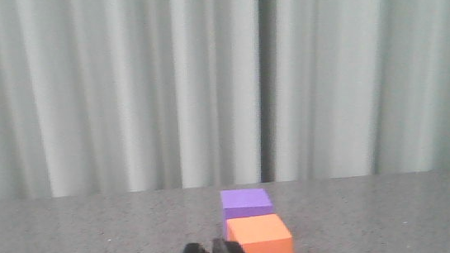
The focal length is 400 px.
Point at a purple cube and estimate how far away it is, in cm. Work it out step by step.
Position in the image: (248, 202)
Edge pixels: (223, 214), (273, 211)
Span in the image = √((273 − 223)² + (214 − 211)²) = 50 px
Physical span ≈ 6.2 cm
Depth = focal length × physical span / span in the image = 400 × 6.2 / 50 = 49.6 cm
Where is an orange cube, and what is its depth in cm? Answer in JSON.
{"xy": [263, 236], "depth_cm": 42.3}
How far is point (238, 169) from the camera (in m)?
0.76
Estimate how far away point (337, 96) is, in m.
0.73
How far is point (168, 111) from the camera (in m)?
0.72
